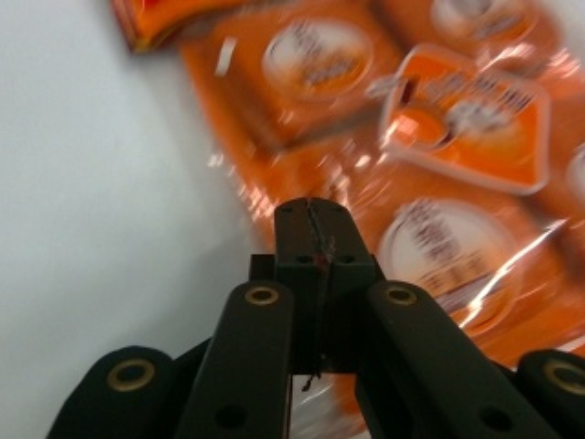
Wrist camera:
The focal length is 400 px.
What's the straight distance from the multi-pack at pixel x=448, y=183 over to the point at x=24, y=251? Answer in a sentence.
Between the multi-pack at pixel x=448, y=183 and the point at x=24, y=251, the distance is 5.1 inches.
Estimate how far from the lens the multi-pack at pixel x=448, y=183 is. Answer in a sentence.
The multi-pack at pixel x=448, y=183 has a depth from the camera of 4.5 inches.
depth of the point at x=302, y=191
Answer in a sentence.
The distance from the camera to the point at x=302, y=191 is 4.6 inches.
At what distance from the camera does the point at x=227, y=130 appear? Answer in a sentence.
From where the picture was taken, the point at x=227, y=130 is about 5.2 inches away.
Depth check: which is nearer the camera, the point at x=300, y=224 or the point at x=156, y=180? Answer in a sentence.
Weighing the point at x=300, y=224 against the point at x=156, y=180 for camera distance, the nearer is the point at x=300, y=224.
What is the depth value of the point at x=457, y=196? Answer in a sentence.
The estimated depth of the point at x=457, y=196 from the camera is 4.5 inches.
